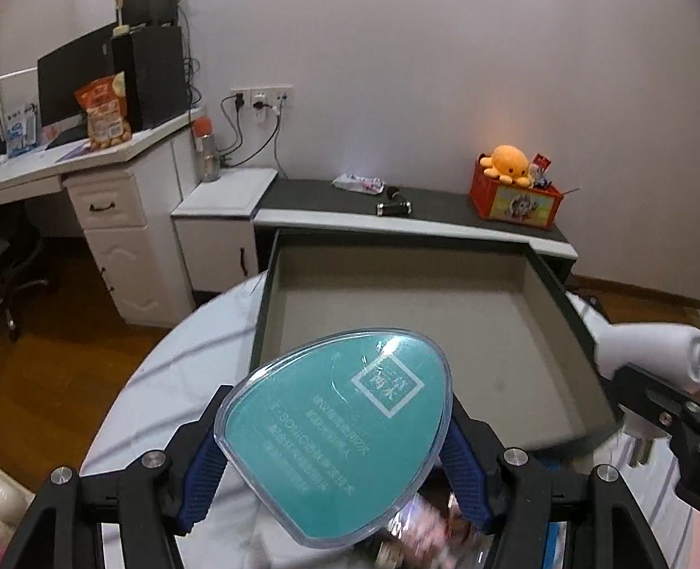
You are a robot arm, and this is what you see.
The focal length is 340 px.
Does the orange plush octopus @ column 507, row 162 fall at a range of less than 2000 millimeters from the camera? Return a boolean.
True
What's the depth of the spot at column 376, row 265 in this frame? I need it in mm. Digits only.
355
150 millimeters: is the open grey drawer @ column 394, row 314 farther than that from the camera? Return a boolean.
True
